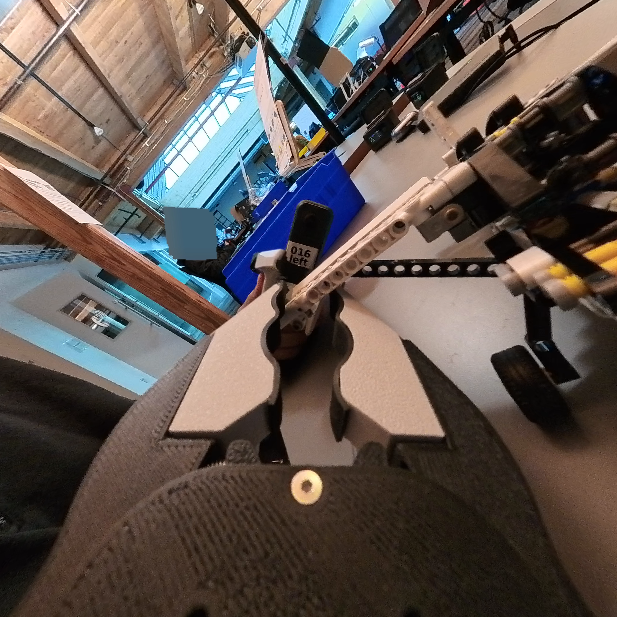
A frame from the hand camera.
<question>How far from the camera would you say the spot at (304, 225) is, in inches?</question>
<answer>12</answer>
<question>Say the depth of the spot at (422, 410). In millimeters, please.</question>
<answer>69</answer>
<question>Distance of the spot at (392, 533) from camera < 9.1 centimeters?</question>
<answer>Yes</answer>
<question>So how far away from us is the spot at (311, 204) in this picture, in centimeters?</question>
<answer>29</answer>
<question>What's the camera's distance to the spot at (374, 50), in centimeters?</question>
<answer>469</answer>
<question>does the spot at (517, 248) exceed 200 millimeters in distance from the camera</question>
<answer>No</answer>
